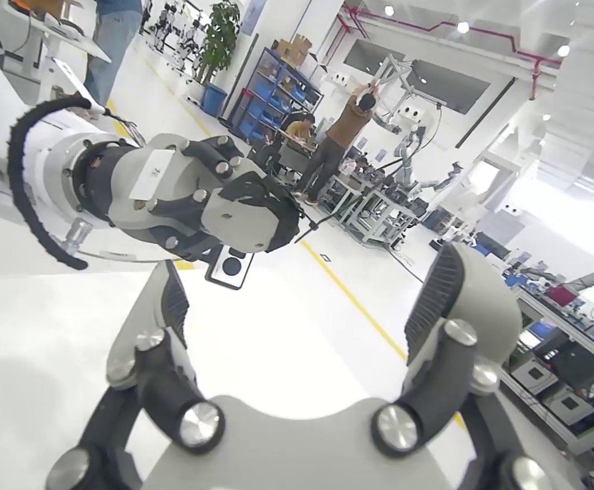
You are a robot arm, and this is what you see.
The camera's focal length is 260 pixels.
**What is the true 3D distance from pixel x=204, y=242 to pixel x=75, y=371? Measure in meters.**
0.310 m.

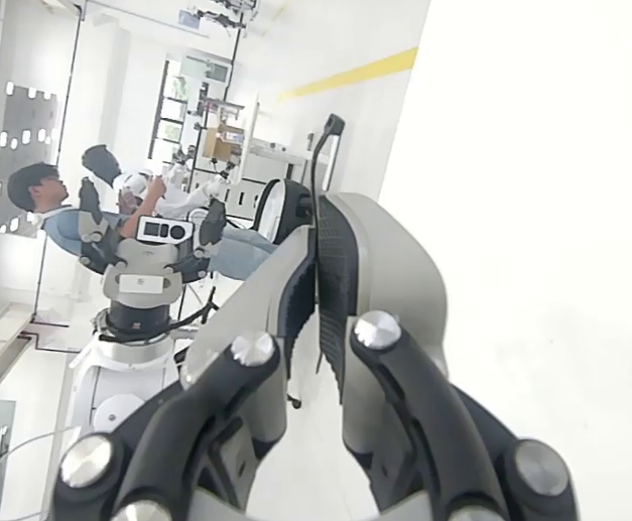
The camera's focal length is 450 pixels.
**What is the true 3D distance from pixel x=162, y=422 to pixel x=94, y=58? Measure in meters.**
7.763 m.

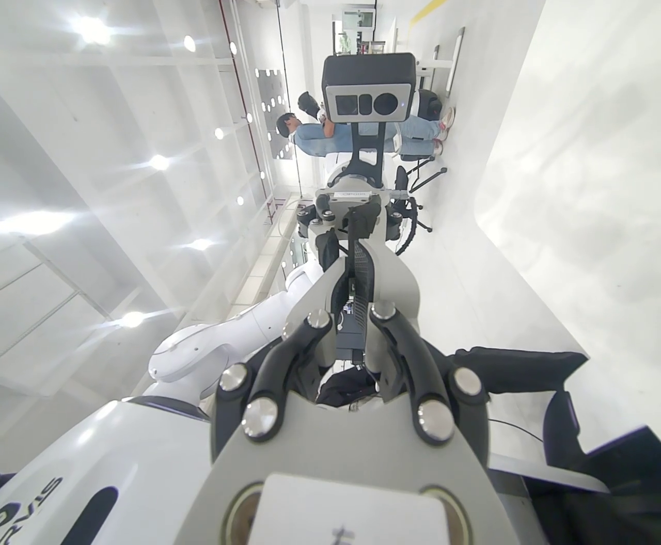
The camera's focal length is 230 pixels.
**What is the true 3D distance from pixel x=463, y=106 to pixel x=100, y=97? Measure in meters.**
4.525 m.

